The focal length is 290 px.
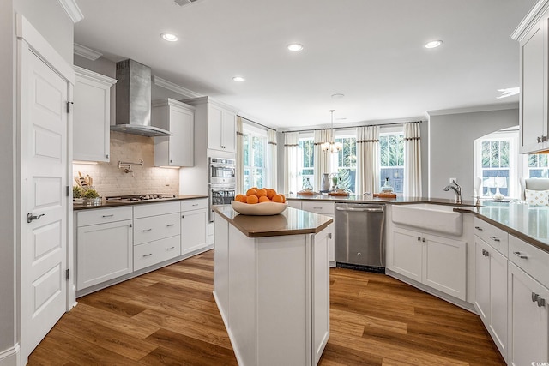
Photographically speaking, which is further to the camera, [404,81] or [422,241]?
[404,81]

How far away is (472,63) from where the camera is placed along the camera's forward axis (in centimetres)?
382

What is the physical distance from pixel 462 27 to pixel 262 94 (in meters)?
3.14

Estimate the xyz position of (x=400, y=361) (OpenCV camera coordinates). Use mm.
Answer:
(792, 1124, 1825)

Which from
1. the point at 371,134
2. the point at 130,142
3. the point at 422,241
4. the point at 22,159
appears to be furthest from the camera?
the point at 371,134

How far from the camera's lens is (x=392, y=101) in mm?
5676

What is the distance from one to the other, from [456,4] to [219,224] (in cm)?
283

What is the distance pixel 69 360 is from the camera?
6.08 feet

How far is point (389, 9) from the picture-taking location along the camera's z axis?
259 cm

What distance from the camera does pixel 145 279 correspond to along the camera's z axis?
343cm

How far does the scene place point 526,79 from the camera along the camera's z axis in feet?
7.61

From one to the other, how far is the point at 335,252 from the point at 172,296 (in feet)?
6.93

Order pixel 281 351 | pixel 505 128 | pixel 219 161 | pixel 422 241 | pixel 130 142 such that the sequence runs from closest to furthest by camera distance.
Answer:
pixel 281 351, pixel 422 241, pixel 130 142, pixel 219 161, pixel 505 128

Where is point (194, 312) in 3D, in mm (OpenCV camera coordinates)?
(-694, 1121, 2508)

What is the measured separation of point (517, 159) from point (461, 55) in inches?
179

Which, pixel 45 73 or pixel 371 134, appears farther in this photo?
pixel 371 134

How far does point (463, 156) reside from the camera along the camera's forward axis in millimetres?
6137

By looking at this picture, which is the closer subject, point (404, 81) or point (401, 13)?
point (401, 13)

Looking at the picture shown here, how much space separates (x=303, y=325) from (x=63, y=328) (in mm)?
1957

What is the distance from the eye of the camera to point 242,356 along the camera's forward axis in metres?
1.71

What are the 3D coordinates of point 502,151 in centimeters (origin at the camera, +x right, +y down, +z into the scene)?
(534, -74, 679)

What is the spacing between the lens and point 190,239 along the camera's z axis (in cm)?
434

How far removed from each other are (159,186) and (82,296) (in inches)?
80.0
